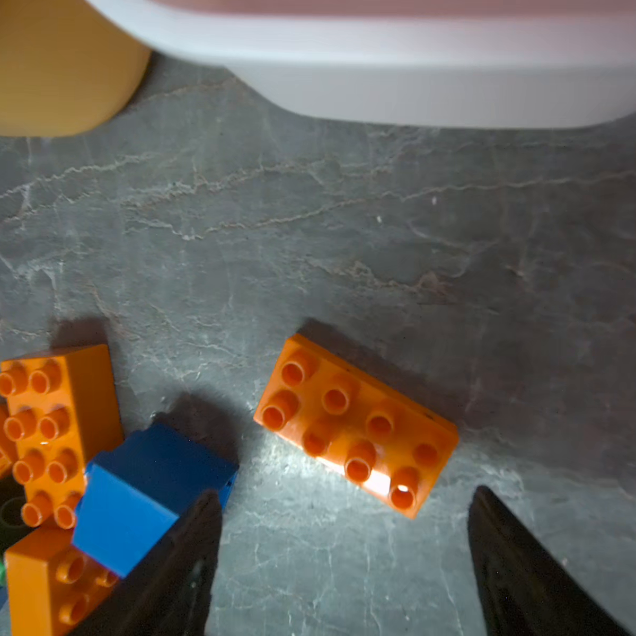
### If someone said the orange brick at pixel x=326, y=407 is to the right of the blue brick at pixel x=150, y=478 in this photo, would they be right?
yes

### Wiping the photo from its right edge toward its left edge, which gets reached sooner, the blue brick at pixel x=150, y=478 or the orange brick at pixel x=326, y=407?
the orange brick

